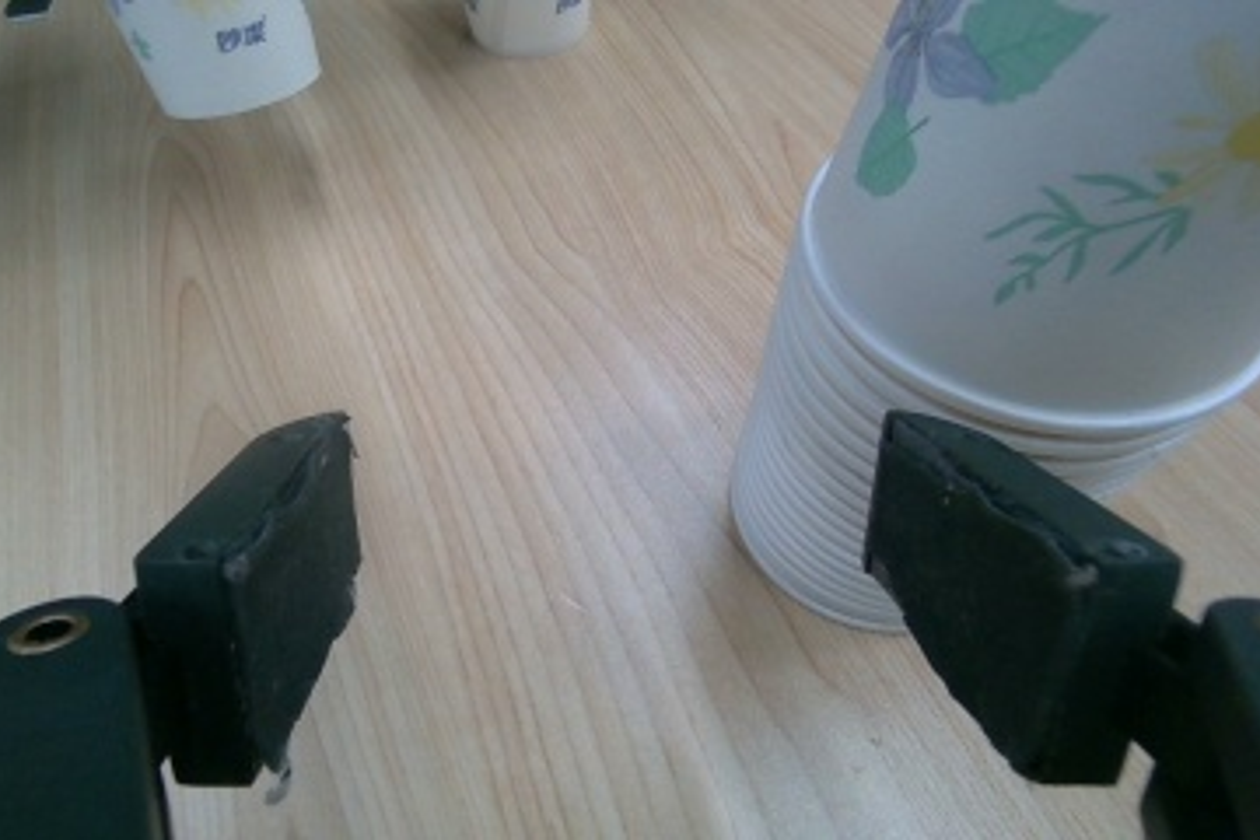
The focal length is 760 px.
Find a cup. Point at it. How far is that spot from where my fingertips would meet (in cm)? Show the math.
Where the fingertips would meet: at (611, 463), depth: about 11.2 cm
Cup: at (225, 50), depth: about 22.6 cm
Forward = object depth - fingertip depth = 22.6 - 11.2 = 11.4 cm
Right of the fingertips: about -10.6 cm
Down from the fingertips: about -11.7 cm
Straight-line distance = sqrt(forward^2 + right^2 + down^2) = sqrt(11.4^2 + (-10.6)^2 + (-11.7)^2) = 19.5 cm
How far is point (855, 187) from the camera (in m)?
0.110
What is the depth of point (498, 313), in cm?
25.0
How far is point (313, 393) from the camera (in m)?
0.238
